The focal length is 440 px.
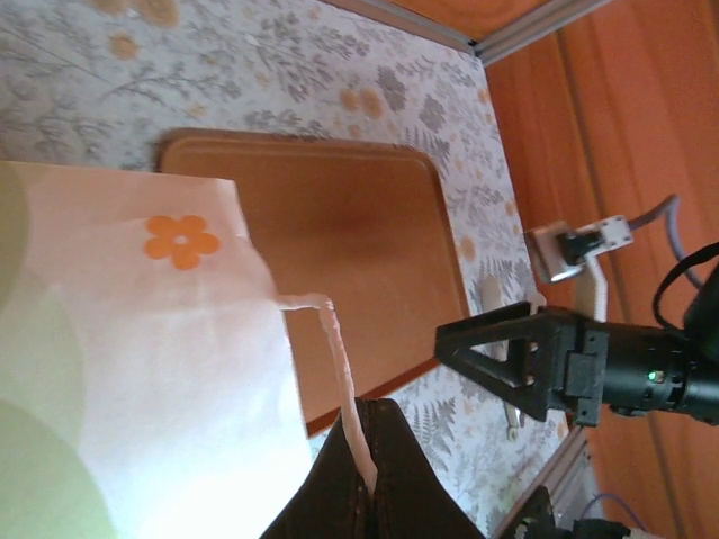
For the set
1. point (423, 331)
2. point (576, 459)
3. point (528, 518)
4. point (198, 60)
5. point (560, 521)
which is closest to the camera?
point (198, 60)

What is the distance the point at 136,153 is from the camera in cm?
33.1

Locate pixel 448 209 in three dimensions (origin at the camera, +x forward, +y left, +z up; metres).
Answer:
(0.629, -0.127, 0.085)

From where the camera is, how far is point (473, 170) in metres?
0.699

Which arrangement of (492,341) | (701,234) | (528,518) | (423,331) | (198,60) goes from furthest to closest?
(701,234) → (528,518) → (423,331) → (198,60) → (492,341)

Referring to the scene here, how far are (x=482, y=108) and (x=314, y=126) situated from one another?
41.0cm

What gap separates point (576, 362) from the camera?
0.866 ft

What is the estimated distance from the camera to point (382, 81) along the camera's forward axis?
566 mm

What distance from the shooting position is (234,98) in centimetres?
40.1

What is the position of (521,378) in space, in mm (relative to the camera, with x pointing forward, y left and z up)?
(289, -107, -72)

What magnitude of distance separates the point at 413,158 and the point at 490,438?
0.399m

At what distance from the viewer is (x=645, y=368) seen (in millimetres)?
275

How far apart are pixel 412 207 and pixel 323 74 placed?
190mm

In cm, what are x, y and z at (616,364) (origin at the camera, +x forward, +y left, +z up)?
(27.7, -16.3, -6.0)

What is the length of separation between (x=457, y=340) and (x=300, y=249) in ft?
0.622

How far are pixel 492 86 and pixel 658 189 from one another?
1.152 ft

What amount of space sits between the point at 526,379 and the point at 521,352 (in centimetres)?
1.9

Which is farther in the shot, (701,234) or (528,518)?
(701,234)

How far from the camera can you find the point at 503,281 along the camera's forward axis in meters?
0.710

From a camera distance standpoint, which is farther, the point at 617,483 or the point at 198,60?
the point at 617,483

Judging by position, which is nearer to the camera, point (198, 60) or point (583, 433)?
point (198, 60)

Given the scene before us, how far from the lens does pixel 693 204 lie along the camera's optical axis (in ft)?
2.176

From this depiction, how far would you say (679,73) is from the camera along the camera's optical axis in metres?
0.650
